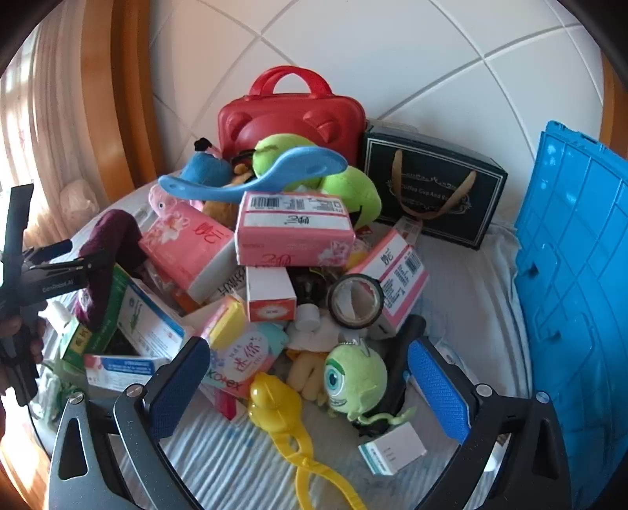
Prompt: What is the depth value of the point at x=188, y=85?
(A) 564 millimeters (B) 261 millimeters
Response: A

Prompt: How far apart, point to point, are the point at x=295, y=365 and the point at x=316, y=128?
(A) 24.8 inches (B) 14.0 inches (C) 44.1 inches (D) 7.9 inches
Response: B

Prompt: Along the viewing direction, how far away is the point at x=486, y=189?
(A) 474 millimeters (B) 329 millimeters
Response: B

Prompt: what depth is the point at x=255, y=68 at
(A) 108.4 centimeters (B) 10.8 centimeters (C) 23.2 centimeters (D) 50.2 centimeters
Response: D

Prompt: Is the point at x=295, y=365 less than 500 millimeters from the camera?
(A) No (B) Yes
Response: B

